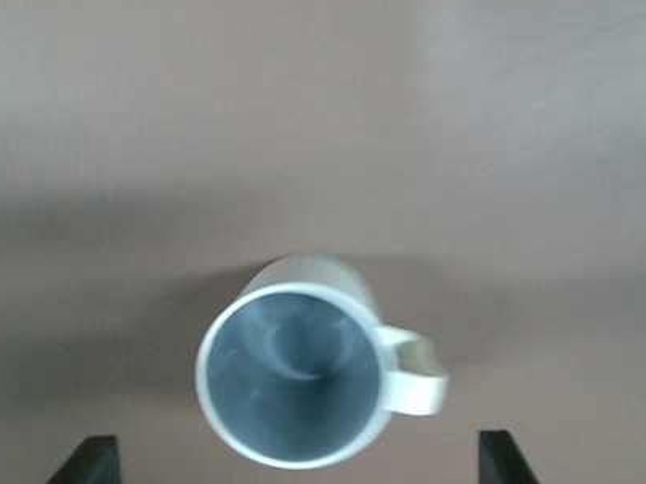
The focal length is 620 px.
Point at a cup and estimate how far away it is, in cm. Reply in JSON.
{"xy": [305, 375], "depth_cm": 33.7}
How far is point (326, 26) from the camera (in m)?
0.330
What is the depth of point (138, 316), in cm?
34.8
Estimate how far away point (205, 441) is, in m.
0.360
